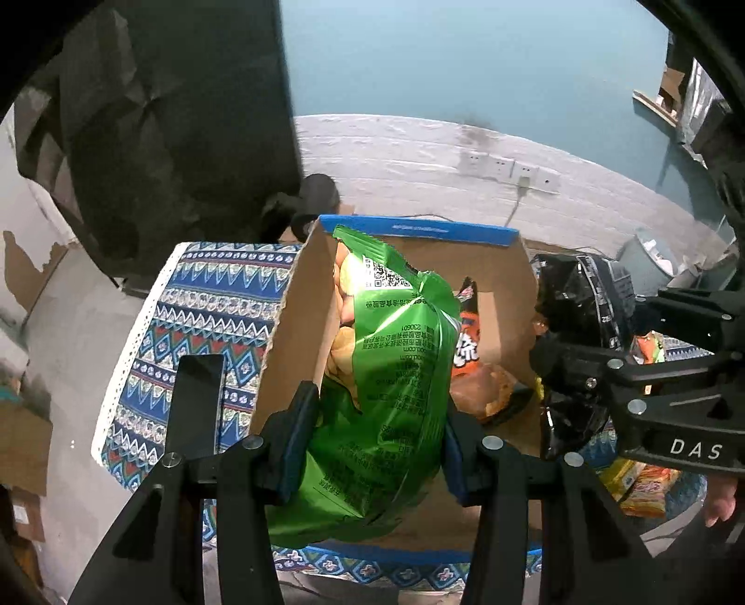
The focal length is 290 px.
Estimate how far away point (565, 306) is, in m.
0.10
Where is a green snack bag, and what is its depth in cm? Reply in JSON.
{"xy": [373, 450], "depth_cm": 8.0}
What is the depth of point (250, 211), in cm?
63.4
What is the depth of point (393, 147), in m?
0.75
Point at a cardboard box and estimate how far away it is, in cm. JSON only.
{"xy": [456, 251], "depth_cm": 31.1}
